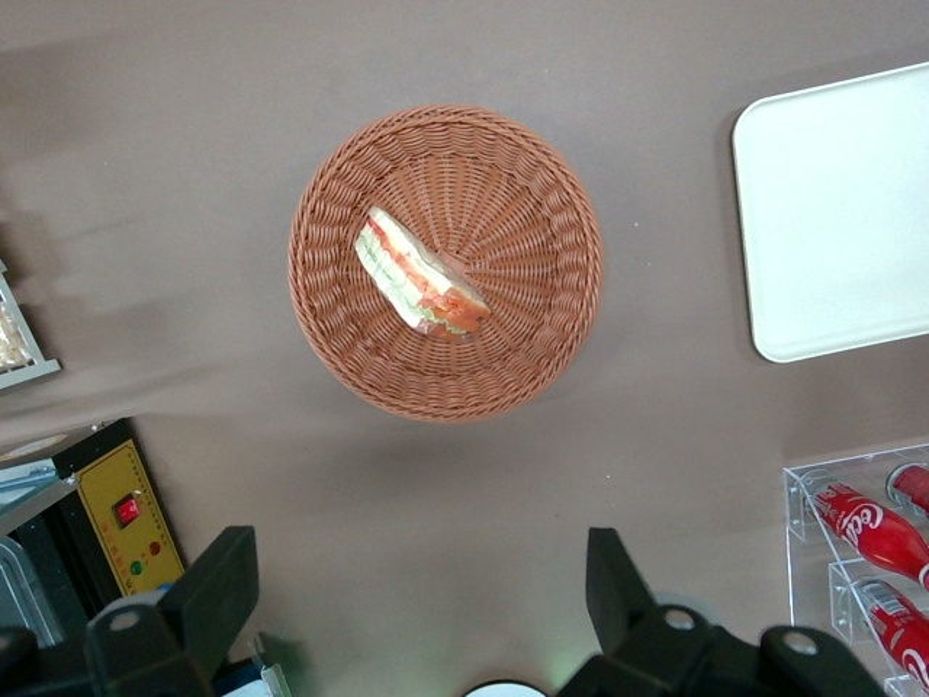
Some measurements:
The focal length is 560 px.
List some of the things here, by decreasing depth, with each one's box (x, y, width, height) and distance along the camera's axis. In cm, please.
1. white tray: [733, 64, 196, 298]; 55.8 cm
2. brown wicker basket: [289, 106, 313, 317]; 55.1 cm
3. red soda bottle: [801, 469, 128, 119]; 52.6 cm
4. black and yellow machine: [0, 418, 184, 227]; 50.9 cm
5. wrapped sandwich: [354, 208, 137, 133]; 45.9 cm

